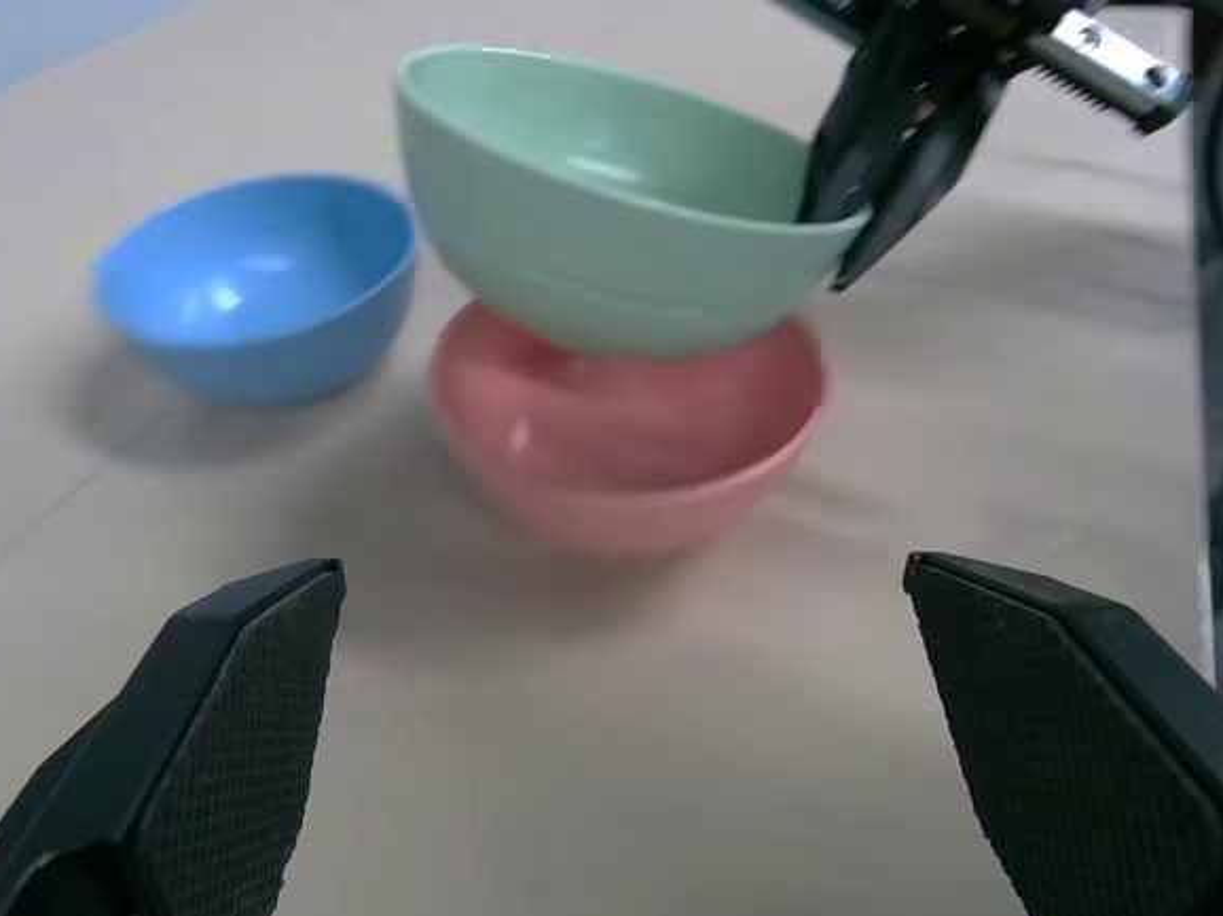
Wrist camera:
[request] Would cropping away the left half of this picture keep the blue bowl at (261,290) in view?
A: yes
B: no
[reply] B
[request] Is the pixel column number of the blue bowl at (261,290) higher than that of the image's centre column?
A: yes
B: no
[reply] B
